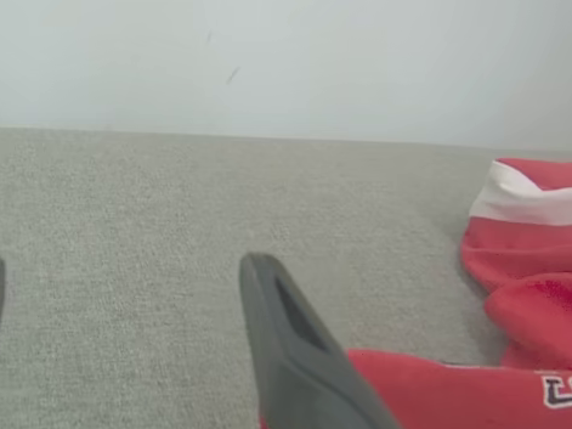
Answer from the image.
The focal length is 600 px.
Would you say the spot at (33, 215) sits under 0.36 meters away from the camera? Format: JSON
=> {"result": true}
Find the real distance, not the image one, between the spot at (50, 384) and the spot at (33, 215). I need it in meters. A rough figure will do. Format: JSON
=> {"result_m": 0.11}
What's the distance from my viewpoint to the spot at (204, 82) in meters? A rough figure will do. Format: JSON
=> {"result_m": 0.61}
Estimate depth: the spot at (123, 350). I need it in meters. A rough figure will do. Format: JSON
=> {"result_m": 0.22}
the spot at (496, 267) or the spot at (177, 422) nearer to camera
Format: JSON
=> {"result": "spot at (177, 422)"}
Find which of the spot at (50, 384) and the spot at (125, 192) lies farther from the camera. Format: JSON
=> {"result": "spot at (125, 192)"}
